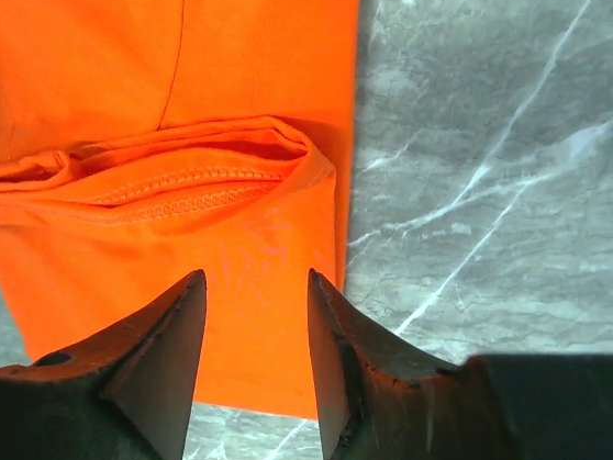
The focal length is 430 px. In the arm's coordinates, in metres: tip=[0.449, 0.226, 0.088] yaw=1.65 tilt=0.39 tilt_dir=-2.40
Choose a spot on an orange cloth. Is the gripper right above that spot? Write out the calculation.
Orange cloth: at (145, 120)
Going straight down, the gripper lands at: (288, 207)
Error right in the image ≈ -0.067 m
Error up in the image ≈ 0.033 m
Image right, in the arm's axes = (cos(yaw), sin(yaw)) = (cos(1.65), sin(1.65)) = (-0.079, 0.997)
Image up, in the arm's axes = (-sin(yaw), cos(yaw)) = (-0.997, -0.079)
Move = error right * image right + error up * image up = -0.067 * (-0.079, 0.997) + 0.033 * (-0.997, -0.079) = (-0.028, -0.069) m
Target = tip + move = (0.449, 0.226) + (-0.028, -0.069) = (0.421, 0.157) m
Distance to move = sqrt((-0.028)^2 + (-0.069)^2) = 0.074 m
Lined up (within 0.02 m)? 0.074 >= 0.02, so no
